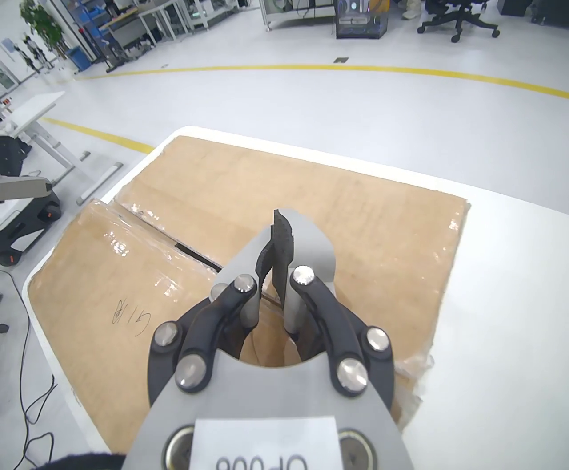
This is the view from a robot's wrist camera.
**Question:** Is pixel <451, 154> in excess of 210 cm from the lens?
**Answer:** No

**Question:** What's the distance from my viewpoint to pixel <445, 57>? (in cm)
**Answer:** 153.4 cm

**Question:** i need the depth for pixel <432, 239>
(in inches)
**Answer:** 4.9 in

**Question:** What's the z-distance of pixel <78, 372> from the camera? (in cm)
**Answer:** 13.7 cm

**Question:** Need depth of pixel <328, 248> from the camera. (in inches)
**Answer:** 3.9 in

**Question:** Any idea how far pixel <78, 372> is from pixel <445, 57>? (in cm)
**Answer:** 250.2 cm

